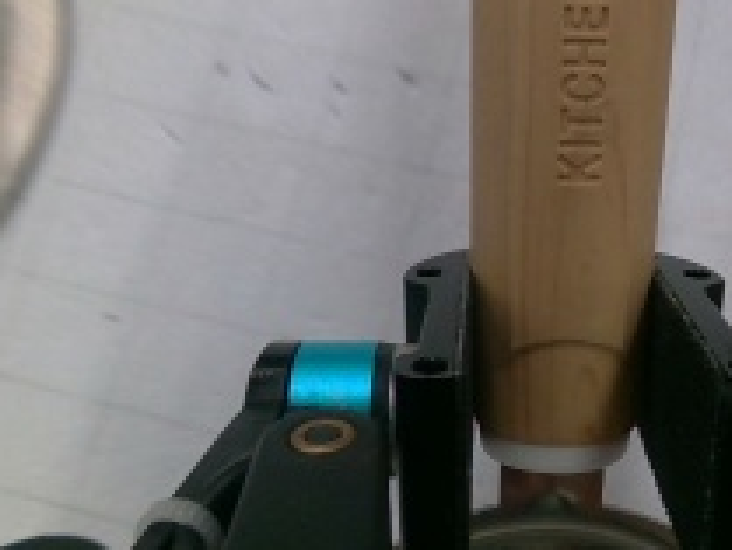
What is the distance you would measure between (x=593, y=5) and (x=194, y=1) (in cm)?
10.8

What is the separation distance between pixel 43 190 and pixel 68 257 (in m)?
0.015

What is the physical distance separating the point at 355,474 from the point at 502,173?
0.042 m

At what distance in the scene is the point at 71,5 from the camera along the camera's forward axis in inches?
6.79

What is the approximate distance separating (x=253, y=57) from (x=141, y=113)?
2.5cm

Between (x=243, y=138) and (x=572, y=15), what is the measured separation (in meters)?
0.090

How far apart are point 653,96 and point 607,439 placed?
4.4 cm

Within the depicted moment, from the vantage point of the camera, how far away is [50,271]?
15.9 centimetres

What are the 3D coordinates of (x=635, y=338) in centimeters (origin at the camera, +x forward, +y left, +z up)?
(9.4, -3.5, -0.8)

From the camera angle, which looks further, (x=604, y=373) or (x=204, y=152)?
(x=204, y=152)

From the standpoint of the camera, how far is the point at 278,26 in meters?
0.164

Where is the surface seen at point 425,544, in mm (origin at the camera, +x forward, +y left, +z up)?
(81, -7, -29)

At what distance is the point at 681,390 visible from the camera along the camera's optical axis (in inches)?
3.25

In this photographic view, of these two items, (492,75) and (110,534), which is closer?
(492,75)

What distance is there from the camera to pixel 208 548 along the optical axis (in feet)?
0.226

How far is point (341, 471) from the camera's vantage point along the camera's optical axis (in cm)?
6.6

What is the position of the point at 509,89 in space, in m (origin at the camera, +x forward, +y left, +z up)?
(0.088, -0.017, 0.022)

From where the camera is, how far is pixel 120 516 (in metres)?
0.146

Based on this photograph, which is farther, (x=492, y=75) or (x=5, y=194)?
(x=5, y=194)

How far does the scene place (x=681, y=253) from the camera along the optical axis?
0.141 m

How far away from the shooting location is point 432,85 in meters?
0.156
